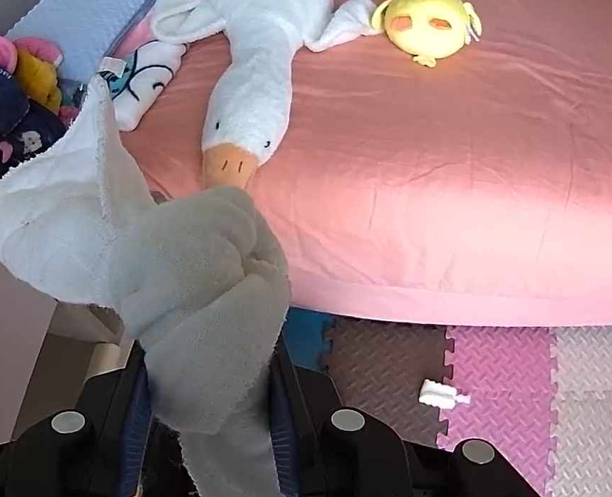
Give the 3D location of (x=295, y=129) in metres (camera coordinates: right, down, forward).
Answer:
(-0.014, -0.194, 0.703)

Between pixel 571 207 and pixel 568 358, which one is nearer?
pixel 571 207

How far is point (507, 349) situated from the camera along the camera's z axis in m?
0.948

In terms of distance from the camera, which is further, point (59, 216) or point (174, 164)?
point (174, 164)

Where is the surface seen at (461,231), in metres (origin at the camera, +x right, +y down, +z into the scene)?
(0.264, -0.025, 0.707)

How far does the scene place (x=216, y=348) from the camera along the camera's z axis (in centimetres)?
8.9

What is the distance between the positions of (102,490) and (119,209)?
0.076m

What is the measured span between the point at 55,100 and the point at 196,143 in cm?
25.9

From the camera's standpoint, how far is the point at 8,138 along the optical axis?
50.1cm

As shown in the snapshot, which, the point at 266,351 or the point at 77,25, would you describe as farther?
the point at 77,25

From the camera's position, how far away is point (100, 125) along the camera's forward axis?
120mm

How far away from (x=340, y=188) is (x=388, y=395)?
1.607 feet

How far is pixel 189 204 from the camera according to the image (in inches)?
3.96

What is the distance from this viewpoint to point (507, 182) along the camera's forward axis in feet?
2.180

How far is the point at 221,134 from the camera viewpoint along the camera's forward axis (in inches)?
24.44

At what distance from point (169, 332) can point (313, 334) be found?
936 millimetres

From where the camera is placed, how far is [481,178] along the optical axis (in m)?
0.668

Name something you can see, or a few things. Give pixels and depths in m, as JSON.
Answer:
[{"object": "knotted white cloth", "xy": [161, 263], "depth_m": 0.095}, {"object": "yellow chick plush", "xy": [427, 27], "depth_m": 0.757}, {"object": "white goose plush", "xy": [268, 38], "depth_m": 0.715}, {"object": "pink bed", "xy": [530, 152], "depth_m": 0.681}]
